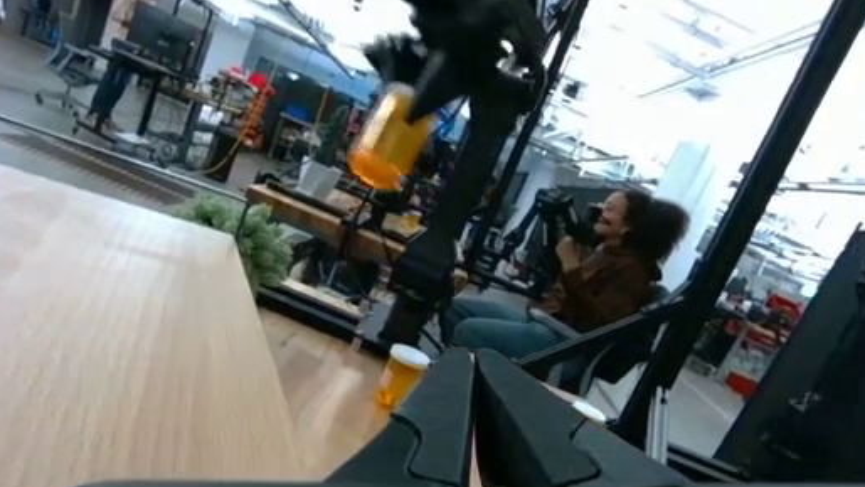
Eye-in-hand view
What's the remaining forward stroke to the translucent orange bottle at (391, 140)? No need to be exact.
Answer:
The translucent orange bottle at (391, 140): 0.30 m.
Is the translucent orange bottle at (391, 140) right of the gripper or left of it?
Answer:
Confirmed: left.
